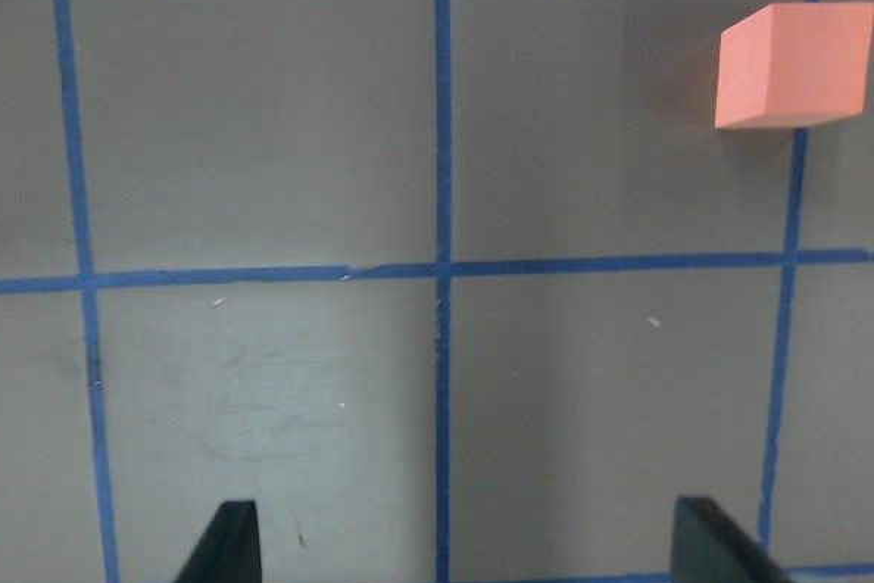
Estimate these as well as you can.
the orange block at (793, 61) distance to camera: 39.7 centimeters
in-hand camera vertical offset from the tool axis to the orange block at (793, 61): up 14.9 centimeters
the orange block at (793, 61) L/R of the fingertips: right
